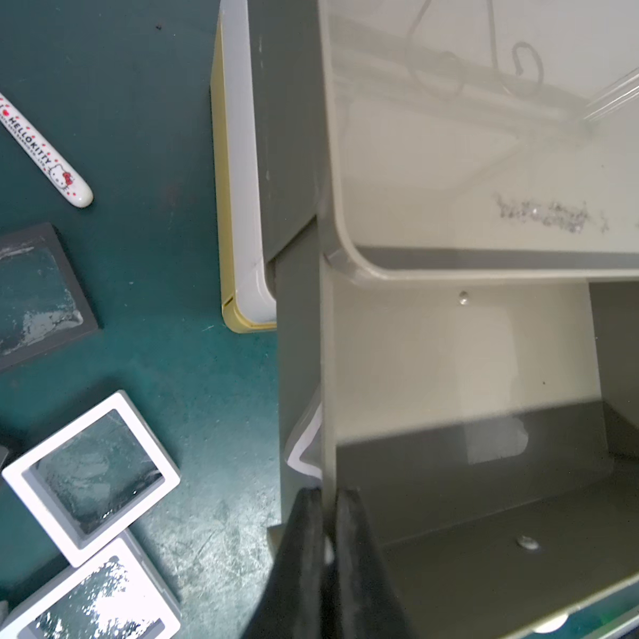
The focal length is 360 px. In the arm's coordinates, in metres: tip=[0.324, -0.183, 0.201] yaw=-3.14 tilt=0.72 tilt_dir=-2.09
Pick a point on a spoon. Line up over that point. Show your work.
Spoon: pixel (68, 182)
Going straight down, the gripper lands at: (230, 418)
Gap right in the picture ≈ -0.109 m
Gap up in the picture ≈ 0.146 m
Picture right, in the arm's axes = (cos(yaw), sin(yaw)) = (cos(-3.14), sin(-3.14)) = (-1.000, -0.002)
Picture up, in the arm's axes = (-sin(yaw), cos(yaw)) = (0.002, -1.000)
Move = gap right · picture right + gap up · picture up = -0.109 · (-1.000, -0.002) + 0.146 · (0.002, -1.000) = (0.109, -0.146) m
New position = tip + move = (0.324, -0.183) + (0.109, -0.146) = (0.433, -0.329) m
Distance to move = √(0.109² + (-0.146)²) = 0.182 m
Lined up before the move (within 0.02 m)? 0.182 ≥ 0.02, so no
